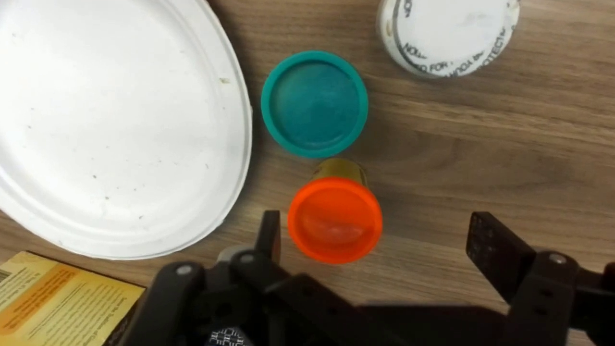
From where this photo was taken, how far away is pixel (440, 180)? Answer in cm. Leave out the unit. -> 22.9
Which is nearer to the camera, would you say: pixel (463, 47) or the tray located at (125, 119)? -> pixel (463, 47)
How far are pixel (563, 192) and pixel (530, 318) from each other? Answer in cm. Leave out the unit. -> 17.8
